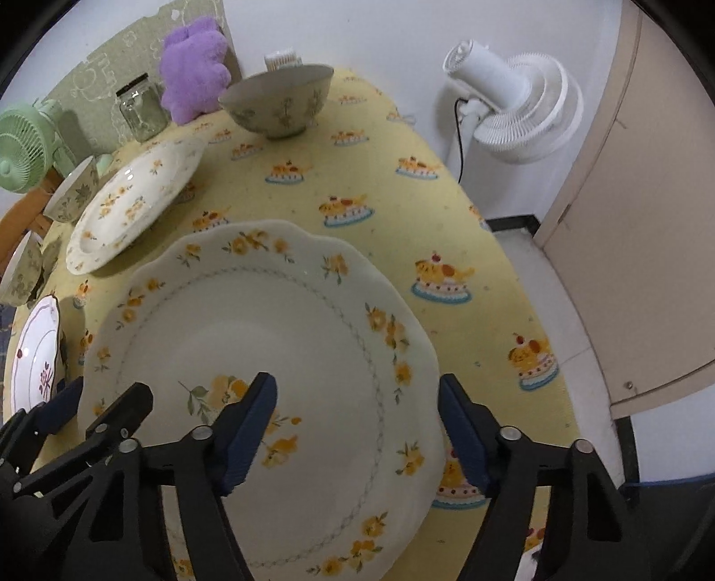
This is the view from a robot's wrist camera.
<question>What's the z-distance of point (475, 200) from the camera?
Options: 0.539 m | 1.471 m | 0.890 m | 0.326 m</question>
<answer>0.890 m</answer>
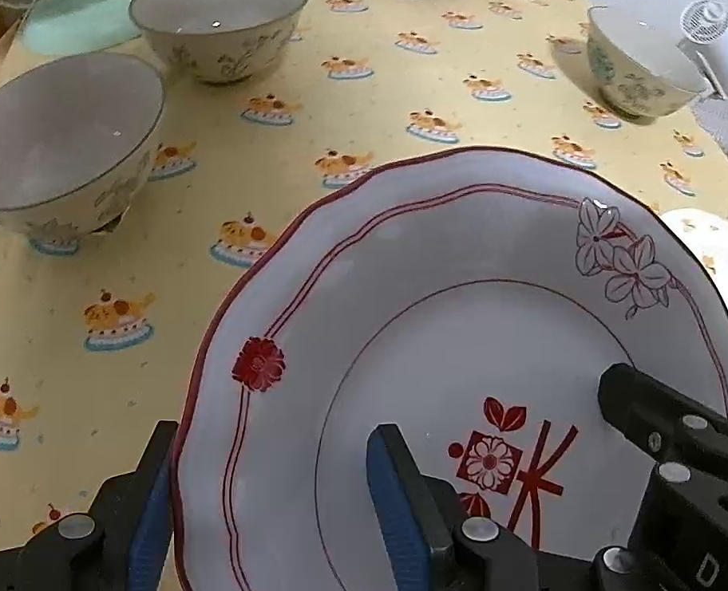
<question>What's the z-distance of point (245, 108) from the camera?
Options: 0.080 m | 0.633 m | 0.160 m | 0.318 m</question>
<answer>0.318 m</answer>
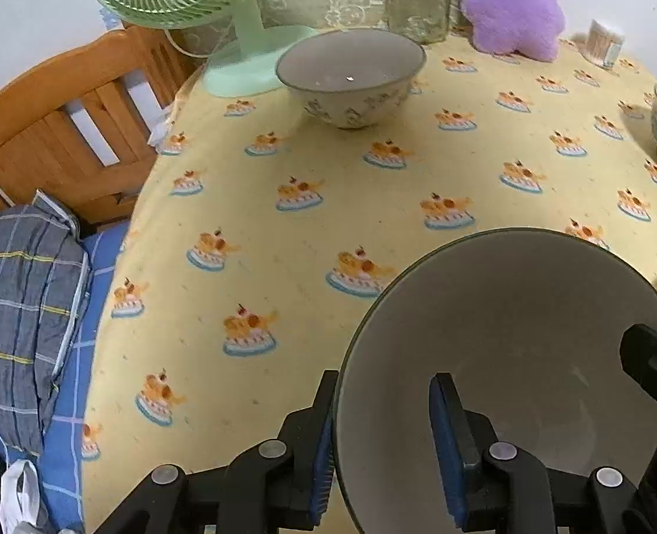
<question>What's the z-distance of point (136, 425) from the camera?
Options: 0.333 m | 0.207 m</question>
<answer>0.207 m</answer>
